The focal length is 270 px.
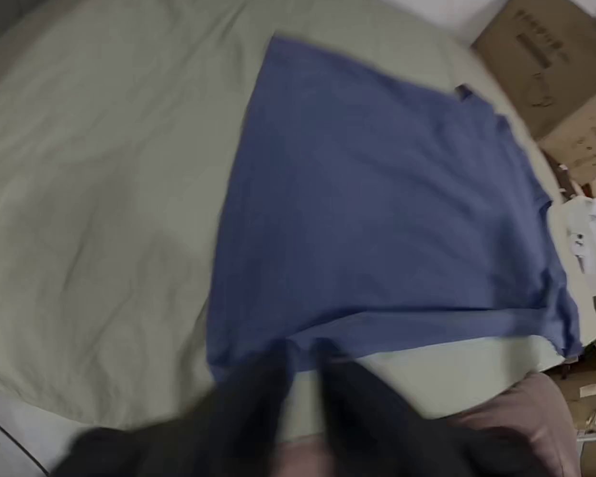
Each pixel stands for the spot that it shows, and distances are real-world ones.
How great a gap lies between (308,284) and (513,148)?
618 mm

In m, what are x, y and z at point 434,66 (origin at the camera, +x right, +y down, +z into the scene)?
(0.323, -0.406, 0.508)

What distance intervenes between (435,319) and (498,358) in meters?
0.160

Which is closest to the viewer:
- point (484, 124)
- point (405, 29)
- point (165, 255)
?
point (165, 255)

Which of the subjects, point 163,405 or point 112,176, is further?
point 112,176

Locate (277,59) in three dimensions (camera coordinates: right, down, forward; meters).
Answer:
(-0.030, -0.253, 0.331)

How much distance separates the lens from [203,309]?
197mm

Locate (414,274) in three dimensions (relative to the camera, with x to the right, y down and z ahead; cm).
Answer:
(12.1, 3.9, 26.6)

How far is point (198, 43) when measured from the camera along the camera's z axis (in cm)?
30.7

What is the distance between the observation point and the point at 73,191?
192 millimetres

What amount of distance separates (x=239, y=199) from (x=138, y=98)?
0.580 ft

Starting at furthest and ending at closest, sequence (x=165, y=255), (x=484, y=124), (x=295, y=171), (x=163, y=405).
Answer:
(x=484, y=124)
(x=295, y=171)
(x=165, y=255)
(x=163, y=405)

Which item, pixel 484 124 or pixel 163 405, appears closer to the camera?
pixel 163 405

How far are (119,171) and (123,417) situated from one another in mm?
210

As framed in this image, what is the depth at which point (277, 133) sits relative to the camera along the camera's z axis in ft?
0.904

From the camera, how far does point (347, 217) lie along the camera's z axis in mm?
261

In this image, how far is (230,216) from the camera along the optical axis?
0.229m

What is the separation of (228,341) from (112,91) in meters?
0.301

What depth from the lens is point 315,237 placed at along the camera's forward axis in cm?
24.4

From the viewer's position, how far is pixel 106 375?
157mm

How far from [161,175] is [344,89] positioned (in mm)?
272

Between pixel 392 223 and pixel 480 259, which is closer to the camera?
pixel 392 223

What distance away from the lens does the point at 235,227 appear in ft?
0.742
